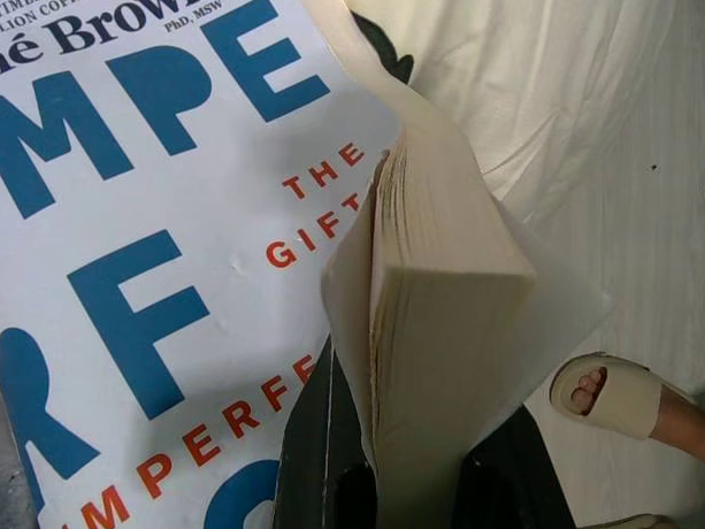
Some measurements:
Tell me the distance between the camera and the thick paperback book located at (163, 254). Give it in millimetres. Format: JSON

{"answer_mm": 116}

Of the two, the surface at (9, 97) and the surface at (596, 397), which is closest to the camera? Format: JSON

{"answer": "surface at (9, 97)"}

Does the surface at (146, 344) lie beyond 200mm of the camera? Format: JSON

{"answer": false}

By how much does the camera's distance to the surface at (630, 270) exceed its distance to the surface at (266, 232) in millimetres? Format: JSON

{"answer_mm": 640}

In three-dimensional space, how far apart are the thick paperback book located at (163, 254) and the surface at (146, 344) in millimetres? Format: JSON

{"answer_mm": 23}

